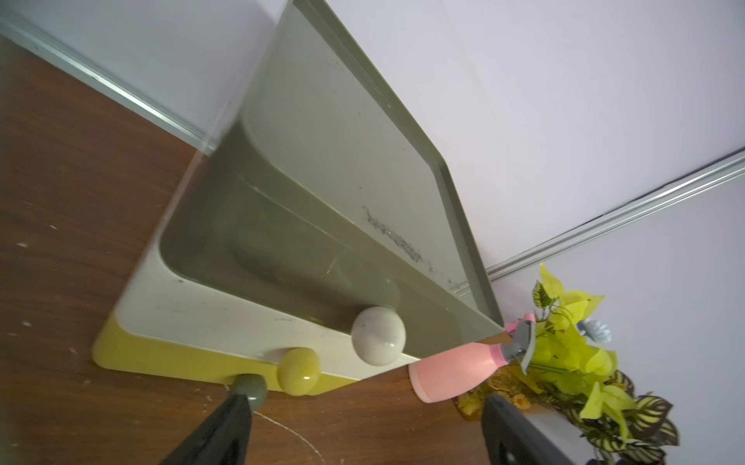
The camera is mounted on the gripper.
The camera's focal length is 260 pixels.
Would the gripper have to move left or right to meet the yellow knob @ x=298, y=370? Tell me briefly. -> Left for the yellow knob @ x=298, y=370.
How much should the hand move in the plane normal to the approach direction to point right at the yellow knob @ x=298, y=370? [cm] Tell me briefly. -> Move 4.7 cm left and 4.8 cm down.
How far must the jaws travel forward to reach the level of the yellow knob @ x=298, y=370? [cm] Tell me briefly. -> The yellow knob @ x=298, y=370 is 5.3 cm ahead.
